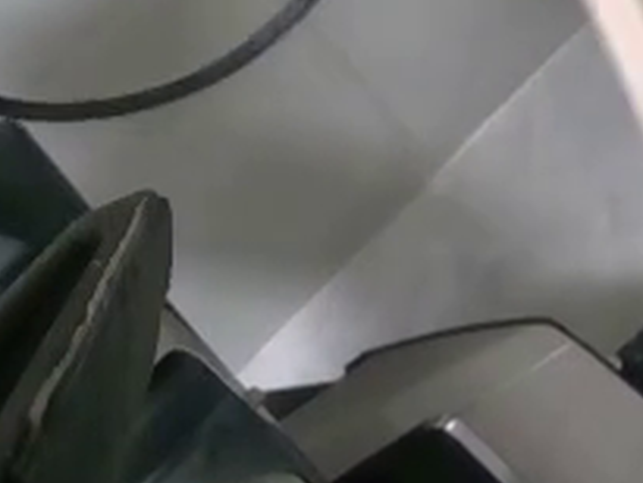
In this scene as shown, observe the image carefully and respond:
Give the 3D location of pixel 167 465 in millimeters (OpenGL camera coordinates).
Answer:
(-69, -105, -499)

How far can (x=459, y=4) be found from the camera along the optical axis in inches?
39.07

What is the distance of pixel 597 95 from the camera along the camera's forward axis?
3.409 feet

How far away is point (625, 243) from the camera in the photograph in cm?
94.5

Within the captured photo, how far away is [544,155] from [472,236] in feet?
0.369

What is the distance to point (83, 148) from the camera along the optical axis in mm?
908

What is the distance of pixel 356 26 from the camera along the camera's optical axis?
3.125ft

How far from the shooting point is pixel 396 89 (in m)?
1.015

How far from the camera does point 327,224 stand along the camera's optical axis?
1.082 meters

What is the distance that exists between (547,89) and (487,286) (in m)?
0.230

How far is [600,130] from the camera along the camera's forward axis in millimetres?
1015

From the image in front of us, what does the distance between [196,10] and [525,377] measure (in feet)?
1.373

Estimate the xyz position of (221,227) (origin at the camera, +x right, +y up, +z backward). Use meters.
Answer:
(-0.091, 0.014, -1.018)

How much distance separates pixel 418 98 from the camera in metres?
1.037

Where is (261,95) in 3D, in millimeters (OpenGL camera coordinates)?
(-49, 132, -952)

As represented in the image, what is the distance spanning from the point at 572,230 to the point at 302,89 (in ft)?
0.958
